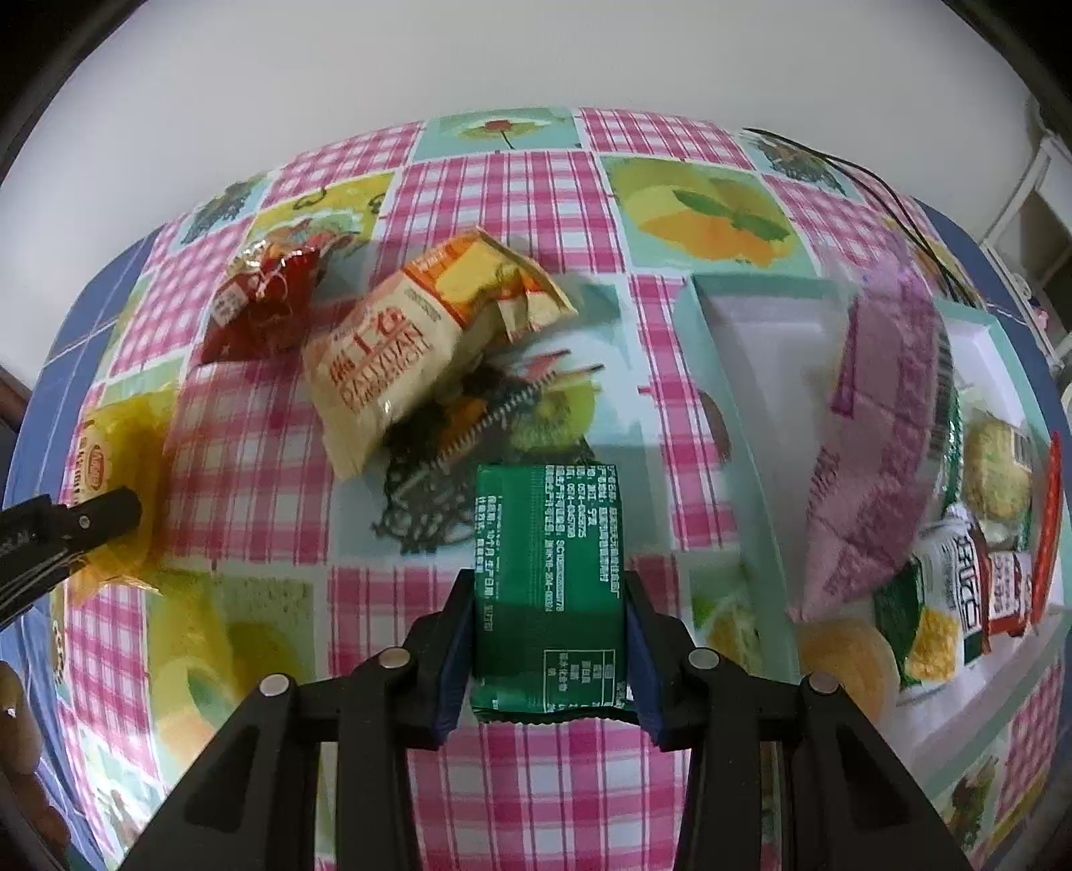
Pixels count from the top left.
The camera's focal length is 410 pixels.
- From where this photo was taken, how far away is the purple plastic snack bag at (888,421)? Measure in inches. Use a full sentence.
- The z-distance from the camera to the purple plastic snack bag at (888,421) is 3.0 inches.
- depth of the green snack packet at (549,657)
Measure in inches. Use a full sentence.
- The green snack packet at (549,657) sits 3.9 inches from the camera.
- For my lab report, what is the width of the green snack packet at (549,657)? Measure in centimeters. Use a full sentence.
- Width-wise, the green snack packet at (549,657) comes in at 3.9 centimeters.
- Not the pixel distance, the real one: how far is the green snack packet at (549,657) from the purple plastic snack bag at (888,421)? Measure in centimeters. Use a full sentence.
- Measured point to point, the green snack packet at (549,657) and the purple plastic snack bag at (888,421) are 10.6 centimeters apart.
